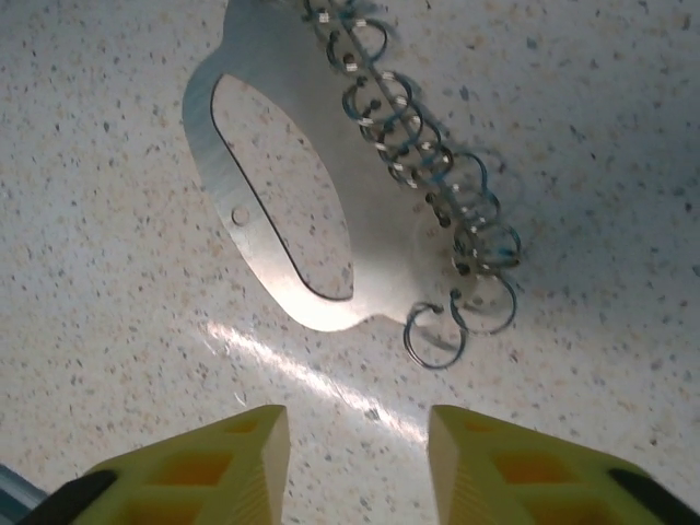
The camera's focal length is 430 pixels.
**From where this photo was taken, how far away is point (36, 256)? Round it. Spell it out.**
twenty-one centimetres

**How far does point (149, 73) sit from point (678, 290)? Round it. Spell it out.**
twenty-two centimetres

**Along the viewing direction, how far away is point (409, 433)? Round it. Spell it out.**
seventeen centimetres

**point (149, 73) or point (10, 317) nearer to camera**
point (149, 73)

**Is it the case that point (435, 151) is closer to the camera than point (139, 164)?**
yes

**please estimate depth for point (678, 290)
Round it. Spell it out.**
fourteen centimetres

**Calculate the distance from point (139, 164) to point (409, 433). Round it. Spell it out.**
sixteen centimetres

